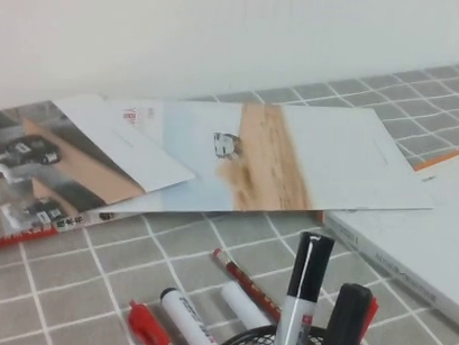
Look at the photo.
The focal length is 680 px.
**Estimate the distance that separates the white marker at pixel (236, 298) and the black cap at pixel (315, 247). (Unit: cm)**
17.2 cm

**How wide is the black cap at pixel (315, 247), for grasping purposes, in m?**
0.015 m

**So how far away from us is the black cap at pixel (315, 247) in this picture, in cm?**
31.4 cm

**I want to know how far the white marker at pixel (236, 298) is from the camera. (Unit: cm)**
47.4 cm

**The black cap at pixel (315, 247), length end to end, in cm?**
3.1 cm

